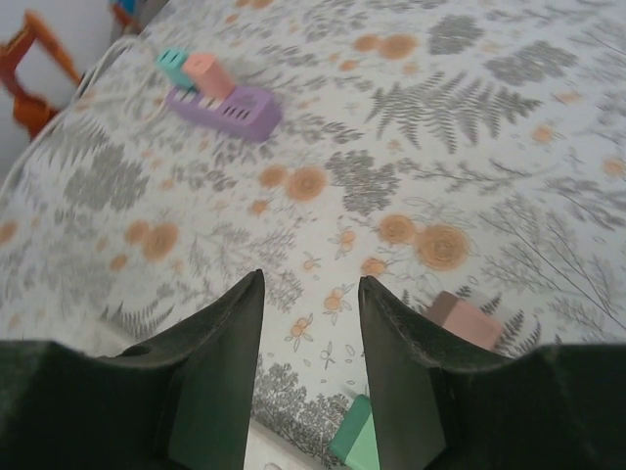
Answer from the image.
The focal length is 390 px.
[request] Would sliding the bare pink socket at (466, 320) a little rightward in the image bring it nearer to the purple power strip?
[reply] No.
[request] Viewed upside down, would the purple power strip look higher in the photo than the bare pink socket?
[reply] No.
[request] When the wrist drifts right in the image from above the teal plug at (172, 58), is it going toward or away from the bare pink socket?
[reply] Toward.
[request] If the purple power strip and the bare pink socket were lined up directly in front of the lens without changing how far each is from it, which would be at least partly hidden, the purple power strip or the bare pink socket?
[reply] The purple power strip.
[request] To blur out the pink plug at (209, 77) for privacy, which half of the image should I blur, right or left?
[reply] Left.
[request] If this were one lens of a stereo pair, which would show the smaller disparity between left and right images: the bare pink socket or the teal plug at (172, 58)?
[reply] The teal plug.
